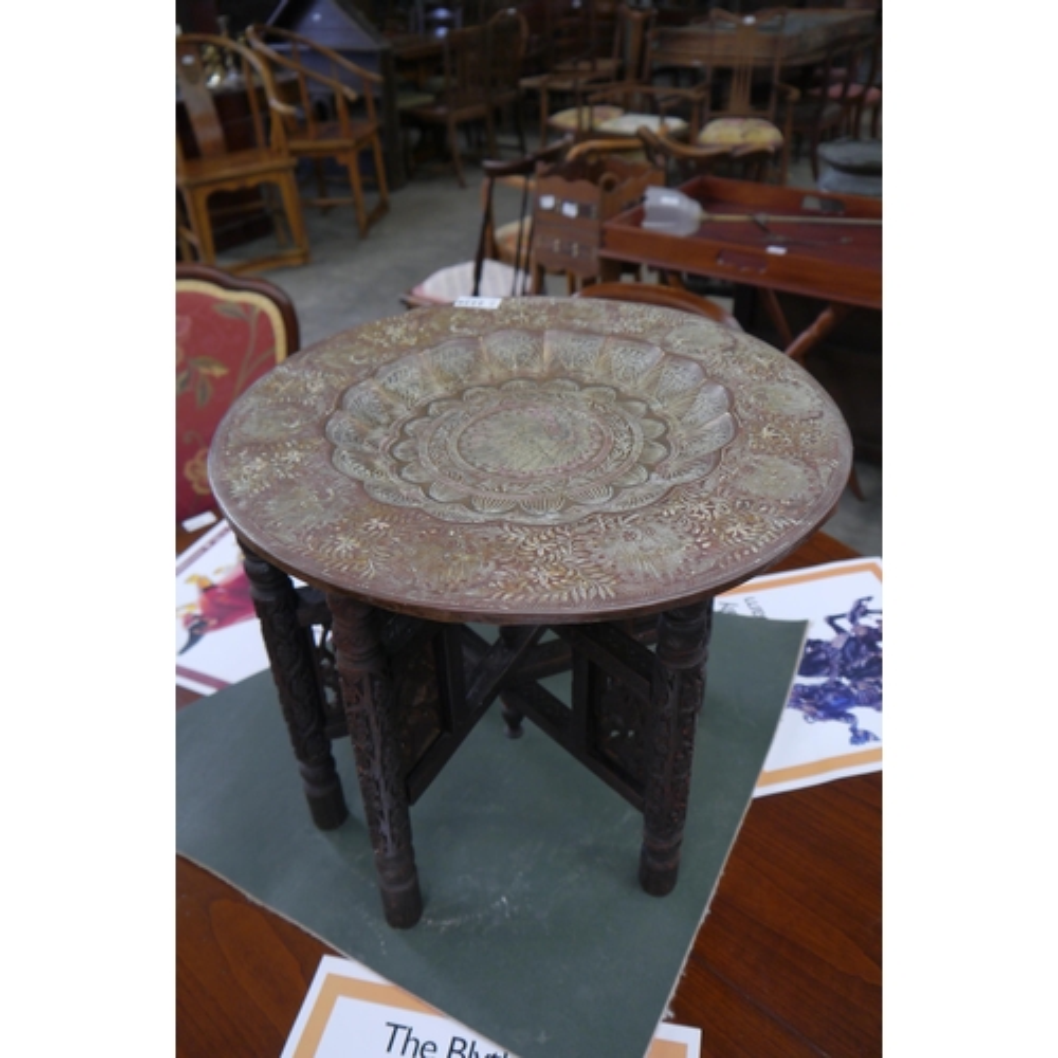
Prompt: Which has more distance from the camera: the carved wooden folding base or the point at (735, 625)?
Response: the point at (735, 625)

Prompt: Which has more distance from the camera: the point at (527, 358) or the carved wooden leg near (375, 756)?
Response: the point at (527, 358)

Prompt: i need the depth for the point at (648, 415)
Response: around 115.4 cm

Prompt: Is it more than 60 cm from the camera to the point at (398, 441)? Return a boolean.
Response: true

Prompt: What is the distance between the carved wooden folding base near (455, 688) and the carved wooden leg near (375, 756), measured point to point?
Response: around 14.7 cm

